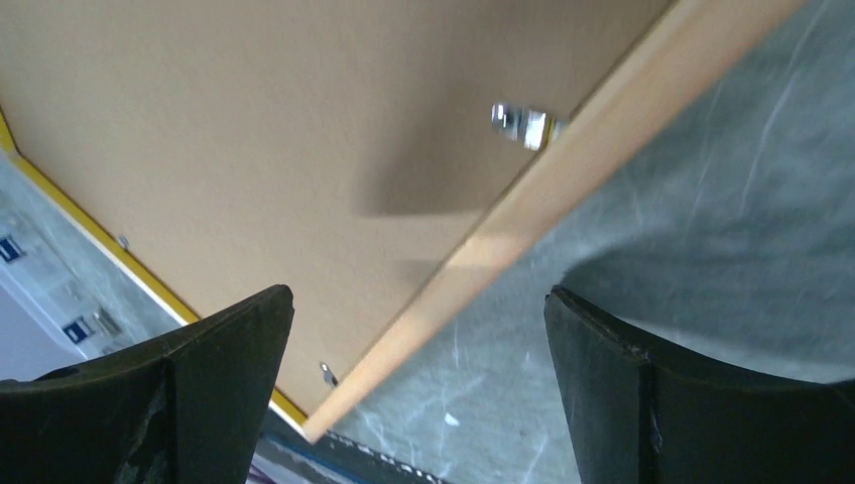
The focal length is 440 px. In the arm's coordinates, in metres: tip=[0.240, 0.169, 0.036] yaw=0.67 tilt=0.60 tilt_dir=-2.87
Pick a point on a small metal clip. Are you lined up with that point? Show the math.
Small metal clip: pixel (529, 126)
Where the gripper would land, going straight down: (443, 268)
Error right in the image ≈ 0.023 m
Error up in the image ≈ 0.057 m
Image right, in the arm's axes = (cos(yaw), sin(yaw)) = (cos(0.67), sin(0.67)) = (0.784, 0.621)
Image up, in the arm's axes = (-sin(yaw), cos(yaw)) = (-0.621, 0.784)
Move = error right × image right + error up × image up = 0.023 × (0.784, 0.621) + 0.057 × (-0.621, 0.784) = (-0.017, 0.059) m
Goal = tip + move = (0.240, 0.169) + (-0.017, 0.059) = (0.223, 0.228) m
Length of the move = √((-0.017)² + 0.059²) = 0.061 m
Lined up (within 0.02 m)? 0.061 ≥ 0.02, so no
